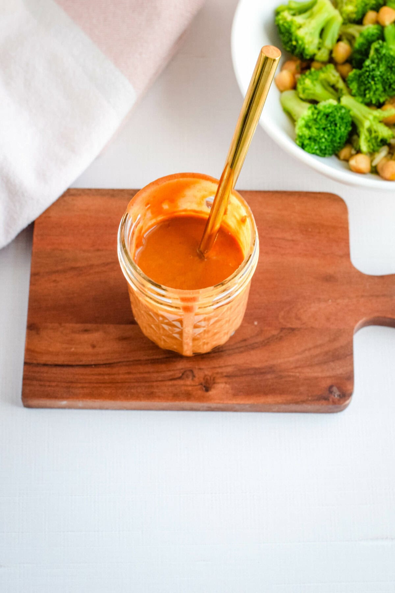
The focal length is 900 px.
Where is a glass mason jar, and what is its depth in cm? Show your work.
Pixel: (187, 306)
Edge pixels: (178, 175), (194, 352)
Size in pixels = √((194 - 178)² + (352 - 175)²) = 178 px
Real size ≈ 9.6 cm
Distance = focal length × real size / size in pixels = 900 × 9.6 / 178 = 48.5 cm
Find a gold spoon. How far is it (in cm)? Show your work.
Pixel: (241, 141)
Edge pixels: (203, 255), (271, 45)
Size in pixels = √((271 - 203)² + (255 - 45)²) = 221 px
Real size ≈ 9.9 cm
Distance = focal length × real size / size in pixels = 900 × 9.9 / 221 = 40.3 cm
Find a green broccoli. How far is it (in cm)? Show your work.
Pixel: (318, 124)
Edge pixels: (280, 96), (344, 143)
Size in pixels = √((344 - 280)² + (143 - 96)²) = 79 px
Real size ≈ 4.9 cm
Distance = focal length × real size / size in pixels = 900 × 4.9 / 79 = 55.8 cm
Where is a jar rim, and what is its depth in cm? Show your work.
Pixel: (180, 292)
Edge pixels: (118, 253), (256, 251)
Size in pixels = √((256 - 118)² + (253 - 251)²) = 138 px
Real size ≈ 7.0 cm
Distance = focal length × real size / size in pixels = 900 × 7.0 / 138 = 45.7 cm
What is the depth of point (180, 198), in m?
0.495
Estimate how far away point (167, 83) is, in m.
0.615
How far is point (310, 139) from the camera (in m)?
0.551
